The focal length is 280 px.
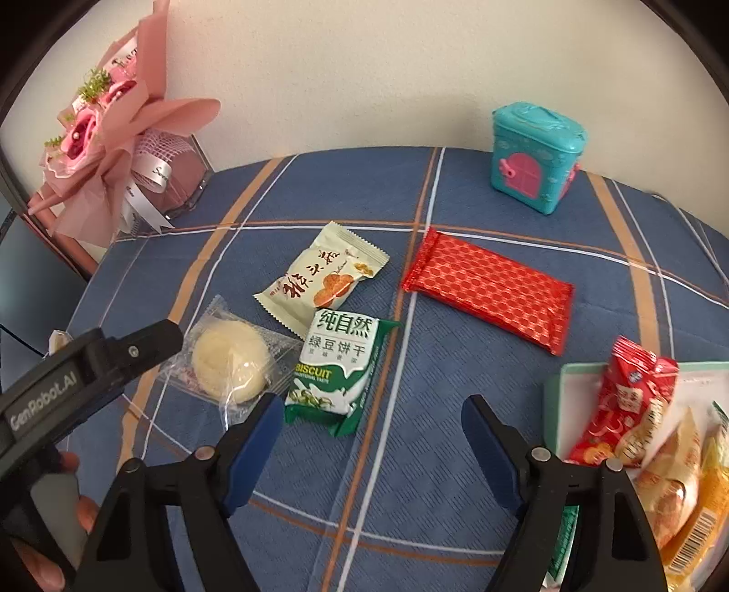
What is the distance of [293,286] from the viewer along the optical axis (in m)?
0.20

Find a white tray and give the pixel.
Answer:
(563, 396)

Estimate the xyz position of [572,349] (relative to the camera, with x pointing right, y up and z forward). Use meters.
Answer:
(0.137, -0.019, 0.153)

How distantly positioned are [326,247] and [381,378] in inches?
4.36

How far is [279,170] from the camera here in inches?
12.78

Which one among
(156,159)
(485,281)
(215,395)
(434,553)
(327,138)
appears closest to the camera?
(434,553)

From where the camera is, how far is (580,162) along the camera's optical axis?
232 millimetres

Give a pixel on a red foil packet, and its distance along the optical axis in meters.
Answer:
(490, 292), 0.174 meters

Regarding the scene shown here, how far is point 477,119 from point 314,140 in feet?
0.70

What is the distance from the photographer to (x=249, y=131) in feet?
1.03

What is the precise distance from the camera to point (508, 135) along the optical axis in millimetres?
174

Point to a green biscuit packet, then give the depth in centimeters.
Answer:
(340, 371), 15.3 centimeters

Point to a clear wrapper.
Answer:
[230, 364]

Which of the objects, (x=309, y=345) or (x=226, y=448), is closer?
(x=226, y=448)

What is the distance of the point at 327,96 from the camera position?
25.7 cm

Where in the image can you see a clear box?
(630, 492)

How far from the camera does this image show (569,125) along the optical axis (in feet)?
0.50

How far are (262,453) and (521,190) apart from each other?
0.28 metres

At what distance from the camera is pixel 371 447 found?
0.15 meters

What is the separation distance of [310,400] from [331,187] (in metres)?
0.23

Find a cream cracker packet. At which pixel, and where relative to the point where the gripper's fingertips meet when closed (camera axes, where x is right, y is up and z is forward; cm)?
(326, 276), offset (-3.2, 6.8, 6.7)

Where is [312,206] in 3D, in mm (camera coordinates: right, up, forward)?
(-58, 117, 266)

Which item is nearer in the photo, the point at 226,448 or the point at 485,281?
the point at 226,448
